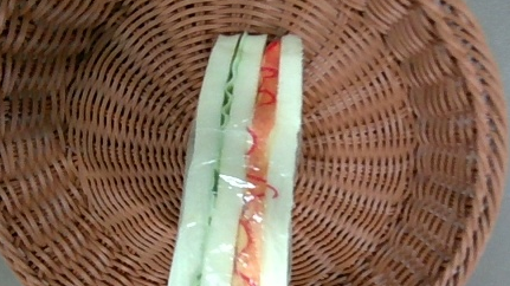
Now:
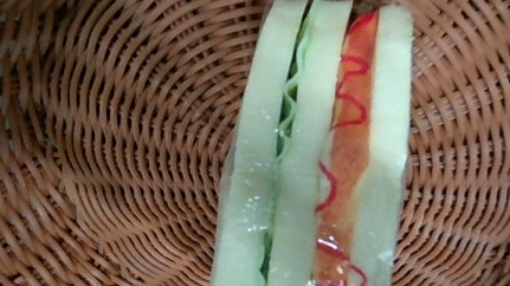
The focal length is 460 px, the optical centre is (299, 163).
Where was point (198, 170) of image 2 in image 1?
[176, 160]
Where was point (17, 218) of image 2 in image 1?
[46, 204]
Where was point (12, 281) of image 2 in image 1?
[43, 250]
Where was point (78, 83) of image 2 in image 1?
[91, 103]
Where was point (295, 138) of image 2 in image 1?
[232, 115]
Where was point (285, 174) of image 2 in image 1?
[226, 134]
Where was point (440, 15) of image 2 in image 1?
[326, 42]
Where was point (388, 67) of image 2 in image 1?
[288, 71]
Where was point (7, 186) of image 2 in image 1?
[40, 180]
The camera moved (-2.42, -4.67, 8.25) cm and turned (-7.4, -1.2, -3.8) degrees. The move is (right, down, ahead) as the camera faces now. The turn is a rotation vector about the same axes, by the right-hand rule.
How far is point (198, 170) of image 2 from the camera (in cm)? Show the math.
Same point in image 1: (176, 160)
Lens distortion: small
With the camera's turn undone = (176, 160) rotated by (7.4, 1.2, 3.8) degrees = (188, 93)
Shift in y = 93 - 170 = -77 px
Pixels from centre = 93 - 163 = -70 px
Depth = (focal length × move down - pixels from centre × move ahead) / shift = (460 × (-4.67) - (-70) × 8.25) / (-77) = (-2148.2 - (-577.5)) / (-77) = -1570.7 / (-77) = 20.4 cm
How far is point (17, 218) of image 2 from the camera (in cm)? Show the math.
Same point in image 1: (46, 204)
Lens distortion: small
With the camera's turn undone = (46, 204) rotated by (7.4, 1.2, 3.8) degrees = (58, 128)
Shift in y = 128 - 218 = -90 px
Pixels from centre = 128 - 163 = -35 px
Depth = (focal length × move down - pixels from centre × move ahead) / shift = (460 × (-4.67) - (-35) × 8.25) / (-90) = (-2148.2 - (-288.75)) / (-90) = -1859.45 / (-90) = 20.7 cm
